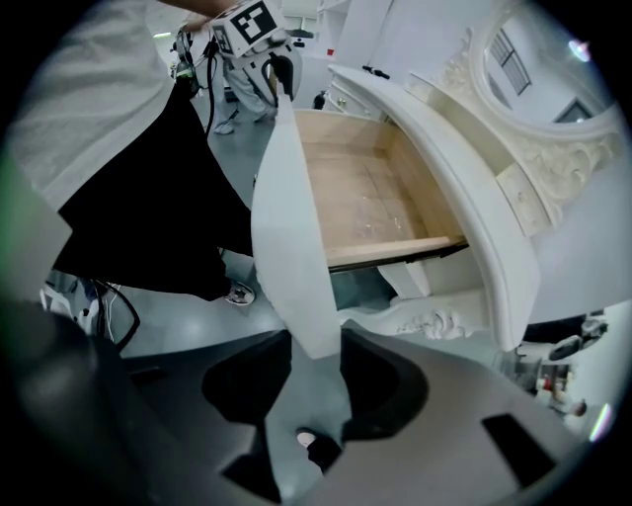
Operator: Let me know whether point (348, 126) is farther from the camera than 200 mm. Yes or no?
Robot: Yes
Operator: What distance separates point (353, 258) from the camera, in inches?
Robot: 5.6 in
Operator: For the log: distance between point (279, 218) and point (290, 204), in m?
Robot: 0.012 m
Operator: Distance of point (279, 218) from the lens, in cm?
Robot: 8.8 cm
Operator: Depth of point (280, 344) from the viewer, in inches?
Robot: 3.1 in
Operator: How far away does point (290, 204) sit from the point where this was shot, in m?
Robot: 0.091 m
